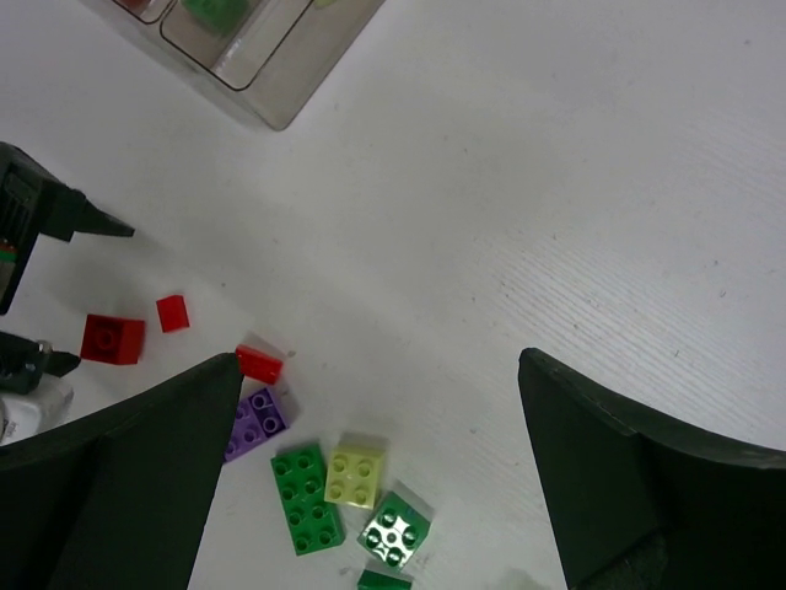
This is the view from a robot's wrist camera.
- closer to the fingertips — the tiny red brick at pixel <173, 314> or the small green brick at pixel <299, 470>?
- The small green brick.
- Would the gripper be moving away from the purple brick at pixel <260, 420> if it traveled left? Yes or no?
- No.
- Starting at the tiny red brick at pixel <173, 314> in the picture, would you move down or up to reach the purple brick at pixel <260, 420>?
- Down.
